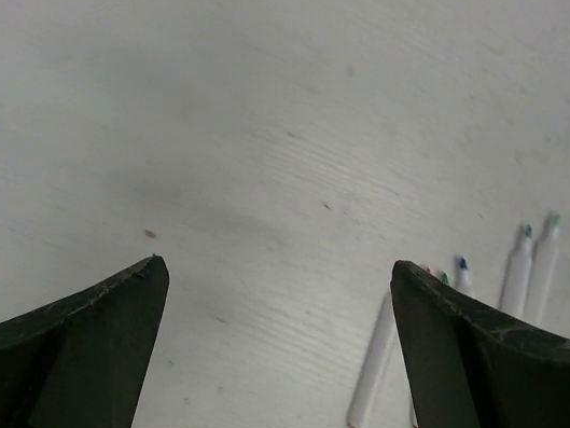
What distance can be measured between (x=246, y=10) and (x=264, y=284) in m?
0.160

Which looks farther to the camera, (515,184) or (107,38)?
(515,184)

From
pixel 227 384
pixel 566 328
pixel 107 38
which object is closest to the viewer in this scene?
pixel 107 38

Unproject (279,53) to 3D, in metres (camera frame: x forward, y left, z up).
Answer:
(0.248, 0.003, 0.093)

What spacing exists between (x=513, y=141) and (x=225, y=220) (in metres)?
0.189

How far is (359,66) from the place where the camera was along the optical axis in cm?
25.3

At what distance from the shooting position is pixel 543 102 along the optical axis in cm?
26.8

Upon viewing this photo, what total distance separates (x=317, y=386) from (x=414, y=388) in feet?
0.526

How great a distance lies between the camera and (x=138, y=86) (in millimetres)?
241

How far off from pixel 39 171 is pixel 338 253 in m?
0.180

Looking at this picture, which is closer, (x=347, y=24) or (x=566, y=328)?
(x=347, y=24)

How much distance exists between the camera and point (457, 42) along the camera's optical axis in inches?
10.19

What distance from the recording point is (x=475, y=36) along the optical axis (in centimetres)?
26.0

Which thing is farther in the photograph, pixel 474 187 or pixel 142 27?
pixel 474 187

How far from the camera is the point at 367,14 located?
25.1 centimetres

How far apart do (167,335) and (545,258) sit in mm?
250

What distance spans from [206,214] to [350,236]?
0.089m

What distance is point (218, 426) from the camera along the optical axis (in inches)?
10.38

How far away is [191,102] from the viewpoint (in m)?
0.245

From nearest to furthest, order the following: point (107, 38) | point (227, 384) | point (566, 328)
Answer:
point (107, 38) < point (227, 384) < point (566, 328)

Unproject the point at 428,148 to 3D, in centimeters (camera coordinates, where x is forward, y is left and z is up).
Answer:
(26.2, -8.9, 4.1)

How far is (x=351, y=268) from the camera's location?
0.264 m

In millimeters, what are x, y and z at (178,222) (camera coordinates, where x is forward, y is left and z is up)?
(250, 63, -5)
